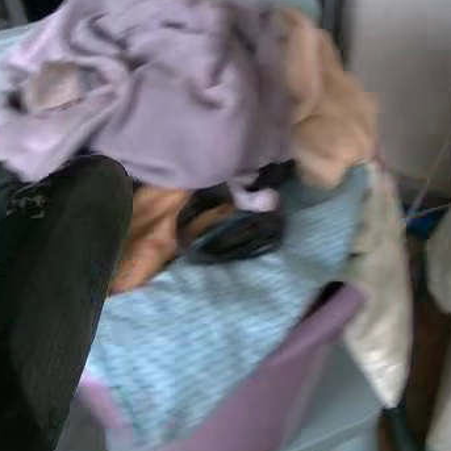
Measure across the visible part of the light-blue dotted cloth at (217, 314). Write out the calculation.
Real size ~ 20.2 cm
Edge pixels: (113, 393), (361, 207)
Size in pixels = sqrt((361 - 113)**2 + (393 - 207)**2) = 310 px
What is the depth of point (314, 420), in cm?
57.9
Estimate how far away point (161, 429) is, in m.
0.287
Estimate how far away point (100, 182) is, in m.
0.091
